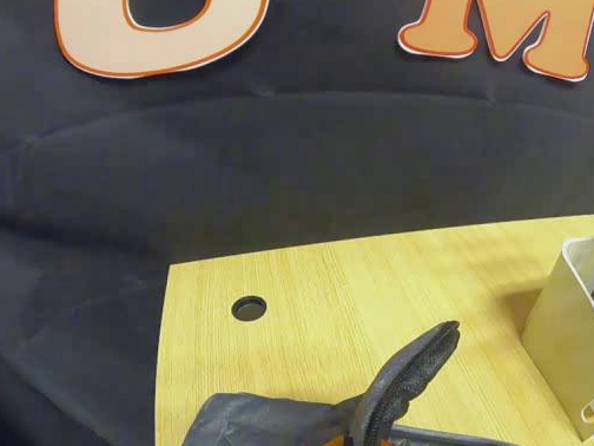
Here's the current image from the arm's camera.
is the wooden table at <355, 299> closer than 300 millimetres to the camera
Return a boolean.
false
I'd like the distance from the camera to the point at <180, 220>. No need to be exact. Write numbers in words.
six hundred twenty-seven millimetres
